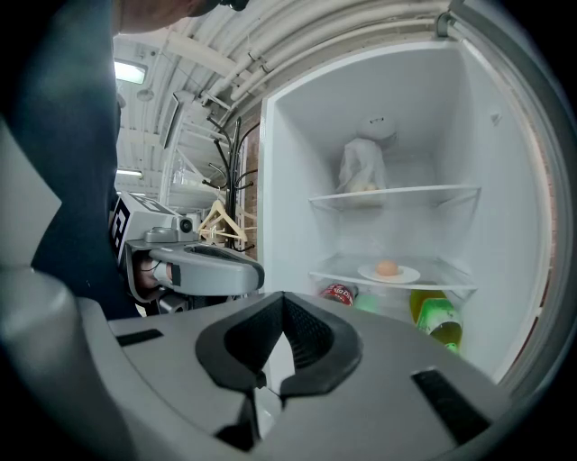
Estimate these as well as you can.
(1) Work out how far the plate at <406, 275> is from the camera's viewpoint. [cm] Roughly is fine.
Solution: 25 cm
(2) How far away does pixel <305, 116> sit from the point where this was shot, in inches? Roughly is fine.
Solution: 11 in
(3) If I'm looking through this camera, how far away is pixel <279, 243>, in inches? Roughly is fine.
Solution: 11 in
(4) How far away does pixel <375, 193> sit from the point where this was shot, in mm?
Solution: 260 mm
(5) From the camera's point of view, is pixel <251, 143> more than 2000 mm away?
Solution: No
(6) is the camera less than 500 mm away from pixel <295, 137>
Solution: Yes
